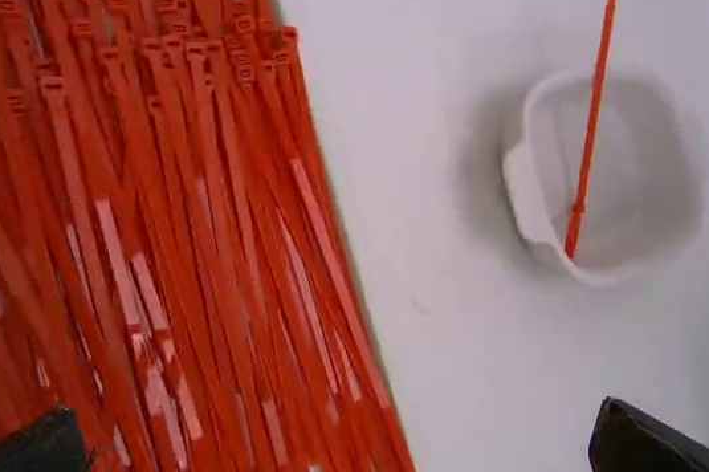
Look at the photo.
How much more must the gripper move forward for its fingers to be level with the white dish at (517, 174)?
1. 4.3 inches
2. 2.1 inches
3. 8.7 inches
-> 3.
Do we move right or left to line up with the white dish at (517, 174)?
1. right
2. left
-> 1.
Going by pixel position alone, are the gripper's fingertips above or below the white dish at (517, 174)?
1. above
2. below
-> 2.
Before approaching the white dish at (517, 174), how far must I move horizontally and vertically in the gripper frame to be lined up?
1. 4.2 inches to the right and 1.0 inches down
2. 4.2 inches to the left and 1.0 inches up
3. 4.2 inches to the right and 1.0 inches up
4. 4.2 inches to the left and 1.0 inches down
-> 1.
